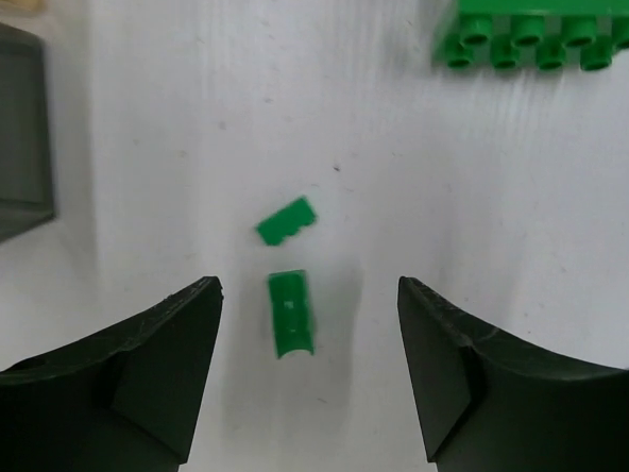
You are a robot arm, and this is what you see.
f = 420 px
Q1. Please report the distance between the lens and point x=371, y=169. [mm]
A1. 168

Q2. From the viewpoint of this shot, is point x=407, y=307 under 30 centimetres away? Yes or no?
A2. yes

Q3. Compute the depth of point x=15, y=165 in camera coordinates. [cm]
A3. 17.1

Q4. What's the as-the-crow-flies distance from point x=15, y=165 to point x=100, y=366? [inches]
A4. 5.5

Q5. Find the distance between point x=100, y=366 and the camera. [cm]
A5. 7.3

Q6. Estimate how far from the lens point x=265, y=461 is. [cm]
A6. 20.8

